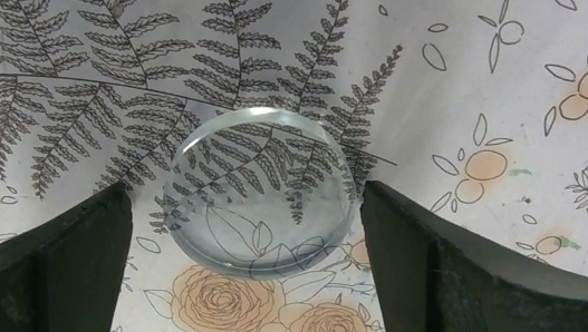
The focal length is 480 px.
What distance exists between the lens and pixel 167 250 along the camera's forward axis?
0.160 m

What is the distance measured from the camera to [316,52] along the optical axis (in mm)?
130

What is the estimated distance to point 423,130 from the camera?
0.479 feet

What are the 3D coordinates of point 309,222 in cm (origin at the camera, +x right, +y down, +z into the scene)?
(0.5, 1.8, 15.6)

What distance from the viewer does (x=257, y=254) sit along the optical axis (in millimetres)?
159

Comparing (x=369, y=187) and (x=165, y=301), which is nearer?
(x=369, y=187)

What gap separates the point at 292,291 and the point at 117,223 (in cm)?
7.1

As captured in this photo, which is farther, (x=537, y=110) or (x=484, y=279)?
(x=537, y=110)

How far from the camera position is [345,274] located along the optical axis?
17.3cm

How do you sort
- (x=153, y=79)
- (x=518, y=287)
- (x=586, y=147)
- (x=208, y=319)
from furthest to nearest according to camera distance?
(x=208, y=319), (x=586, y=147), (x=153, y=79), (x=518, y=287)

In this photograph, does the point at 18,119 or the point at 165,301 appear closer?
the point at 18,119

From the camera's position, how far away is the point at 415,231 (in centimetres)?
10.6

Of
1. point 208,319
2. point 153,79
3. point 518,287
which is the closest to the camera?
point 518,287

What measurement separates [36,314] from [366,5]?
10.3 cm

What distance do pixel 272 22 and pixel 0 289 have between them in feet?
0.287

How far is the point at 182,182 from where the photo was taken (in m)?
0.146

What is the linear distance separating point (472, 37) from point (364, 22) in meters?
0.030

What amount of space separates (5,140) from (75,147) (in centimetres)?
2.1

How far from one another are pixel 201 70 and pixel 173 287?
81 mm

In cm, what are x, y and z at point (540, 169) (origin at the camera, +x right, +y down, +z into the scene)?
(7.6, 0.1, 15.7)

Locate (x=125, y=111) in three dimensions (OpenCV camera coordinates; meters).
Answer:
(-0.048, -0.015, 0.134)

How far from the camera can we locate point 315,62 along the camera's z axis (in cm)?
13.2

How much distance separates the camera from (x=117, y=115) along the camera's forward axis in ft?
0.439
